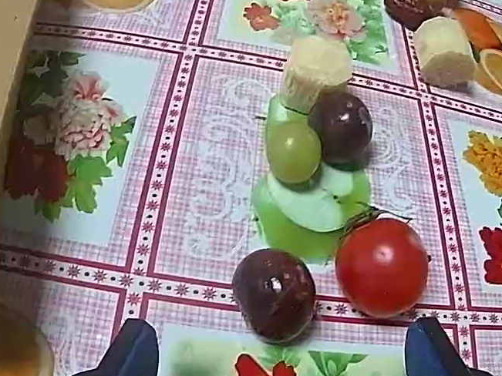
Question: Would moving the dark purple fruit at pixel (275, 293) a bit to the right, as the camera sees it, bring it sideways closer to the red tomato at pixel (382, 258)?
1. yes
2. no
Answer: 1.

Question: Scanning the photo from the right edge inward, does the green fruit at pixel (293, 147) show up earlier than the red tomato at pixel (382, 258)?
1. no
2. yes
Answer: 1.

